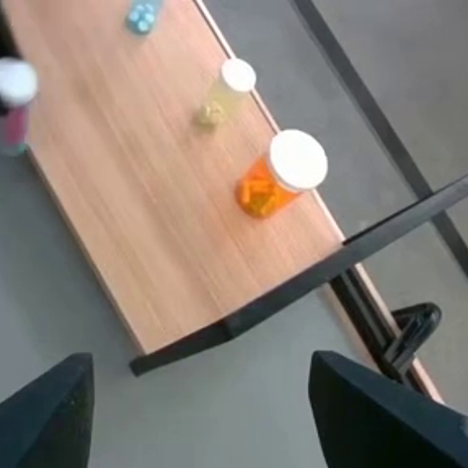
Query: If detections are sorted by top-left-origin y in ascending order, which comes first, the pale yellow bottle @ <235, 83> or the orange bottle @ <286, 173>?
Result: the pale yellow bottle
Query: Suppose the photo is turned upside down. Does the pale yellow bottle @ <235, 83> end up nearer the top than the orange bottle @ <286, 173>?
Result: no
